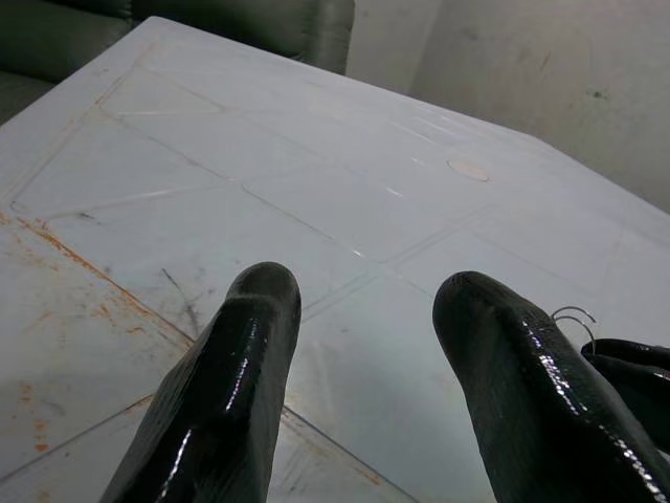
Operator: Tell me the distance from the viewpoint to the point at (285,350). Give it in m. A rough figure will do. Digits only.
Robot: 0.09
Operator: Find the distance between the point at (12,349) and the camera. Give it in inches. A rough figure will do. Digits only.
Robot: 5
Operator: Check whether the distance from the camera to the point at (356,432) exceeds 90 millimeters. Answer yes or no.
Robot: Yes
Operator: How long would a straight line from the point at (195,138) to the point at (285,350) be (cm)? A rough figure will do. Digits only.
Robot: 25
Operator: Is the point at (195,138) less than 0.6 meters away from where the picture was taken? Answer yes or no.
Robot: Yes
